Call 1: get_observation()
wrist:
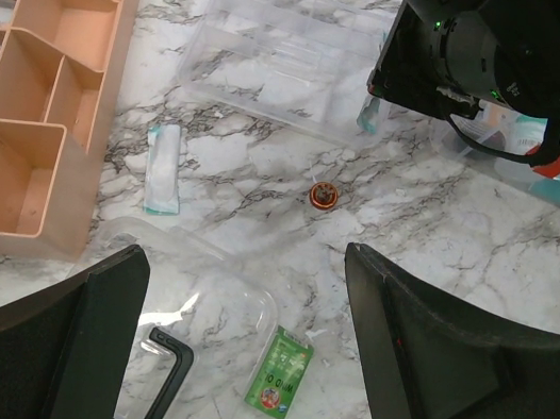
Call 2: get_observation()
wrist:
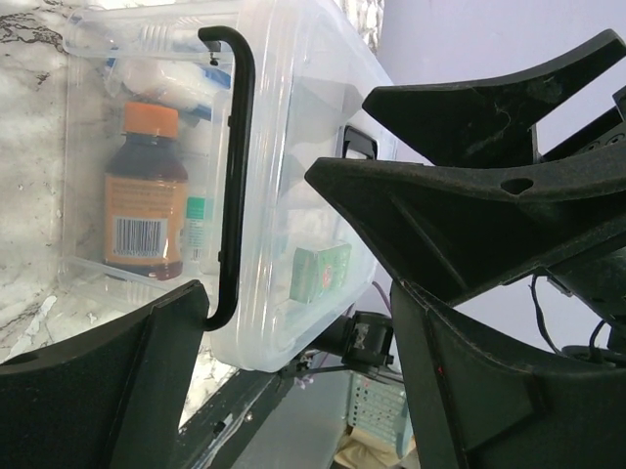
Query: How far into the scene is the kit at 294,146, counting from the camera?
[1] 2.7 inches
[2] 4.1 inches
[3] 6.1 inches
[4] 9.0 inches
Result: [3]
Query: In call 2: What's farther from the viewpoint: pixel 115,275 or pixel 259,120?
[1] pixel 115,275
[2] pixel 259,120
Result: [1]
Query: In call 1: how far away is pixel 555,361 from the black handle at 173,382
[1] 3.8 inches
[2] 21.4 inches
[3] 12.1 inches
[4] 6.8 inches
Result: [3]
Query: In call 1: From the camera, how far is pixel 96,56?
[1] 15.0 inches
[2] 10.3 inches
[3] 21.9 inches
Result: [1]
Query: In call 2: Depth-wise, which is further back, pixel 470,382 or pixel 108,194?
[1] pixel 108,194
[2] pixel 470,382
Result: [1]
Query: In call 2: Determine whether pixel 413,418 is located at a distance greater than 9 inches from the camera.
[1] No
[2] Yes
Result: [1]
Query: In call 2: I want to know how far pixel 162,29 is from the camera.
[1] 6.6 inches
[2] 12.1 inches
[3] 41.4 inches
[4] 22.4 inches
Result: [1]
